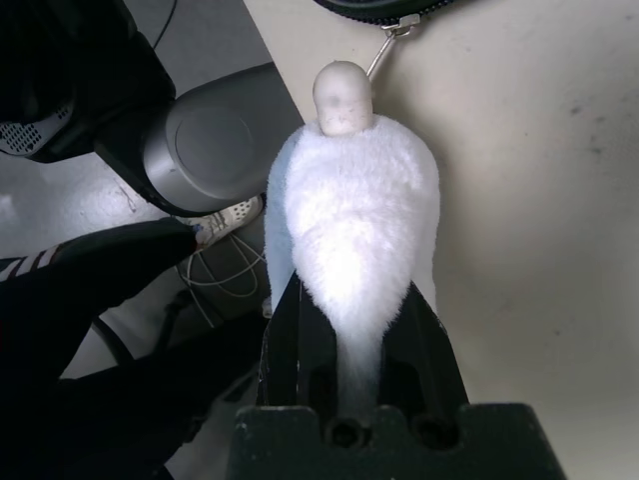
[INFO] camera range to the spot at pixel <329, 150> (m): 0.104
[INFO] the spot at pixel <356, 388> distance from viewpoint (m): 0.087
[INFO] camera range to the fluffy white plush charm near <353, 221> (m): 0.096
[INFO] viewer distance to the spot at pixel <296, 419> (m): 0.061
[INFO] camera range to the spot at pixel <348, 354> (m): 0.089
